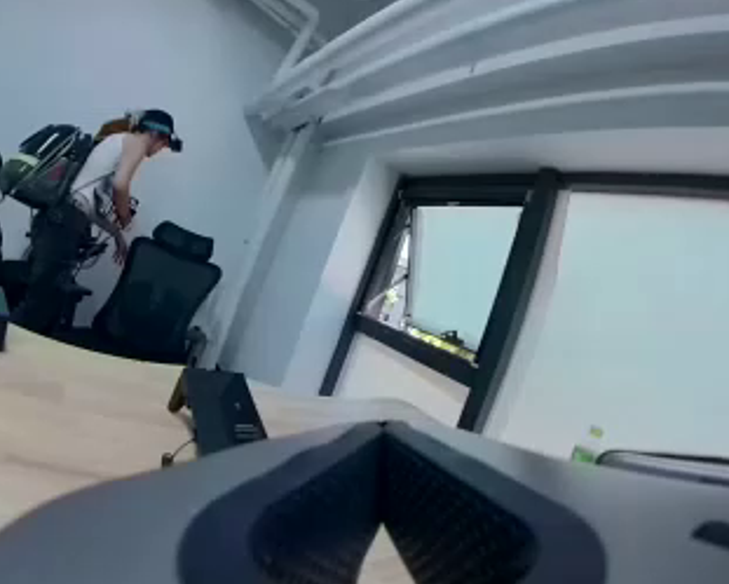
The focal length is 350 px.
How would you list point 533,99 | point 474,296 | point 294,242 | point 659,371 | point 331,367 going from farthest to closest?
point 294,242
point 331,367
point 474,296
point 533,99
point 659,371

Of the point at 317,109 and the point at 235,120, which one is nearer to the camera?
the point at 317,109

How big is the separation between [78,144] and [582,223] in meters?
2.04

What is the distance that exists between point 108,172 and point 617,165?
1960 mm

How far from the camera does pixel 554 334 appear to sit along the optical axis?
3.847 feet

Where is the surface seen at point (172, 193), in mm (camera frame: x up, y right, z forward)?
(629, -1277, 2122)

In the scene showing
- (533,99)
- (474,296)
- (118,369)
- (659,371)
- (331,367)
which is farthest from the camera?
(331,367)

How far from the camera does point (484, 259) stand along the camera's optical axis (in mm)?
1598

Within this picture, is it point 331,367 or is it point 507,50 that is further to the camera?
point 331,367

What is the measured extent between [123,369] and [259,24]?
2.61m

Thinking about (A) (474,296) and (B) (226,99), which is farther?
(B) (226,99)

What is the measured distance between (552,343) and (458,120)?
3.186ft

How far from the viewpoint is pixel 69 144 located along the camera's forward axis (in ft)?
3.75

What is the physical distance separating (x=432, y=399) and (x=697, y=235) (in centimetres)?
115.4

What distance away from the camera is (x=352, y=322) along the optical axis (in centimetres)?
190.0

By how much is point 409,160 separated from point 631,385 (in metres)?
1.36

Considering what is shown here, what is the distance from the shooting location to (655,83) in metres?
0.76

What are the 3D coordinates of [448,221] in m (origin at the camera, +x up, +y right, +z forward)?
(0.362, 0.439, 1.776)

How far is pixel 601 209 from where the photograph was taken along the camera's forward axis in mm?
1123

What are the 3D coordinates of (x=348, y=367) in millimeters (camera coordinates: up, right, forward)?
(-406, -89, 1904)

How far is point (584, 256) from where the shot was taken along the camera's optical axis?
114.4 cm

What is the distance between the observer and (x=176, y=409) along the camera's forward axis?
559mm

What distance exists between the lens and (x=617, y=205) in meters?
1.08
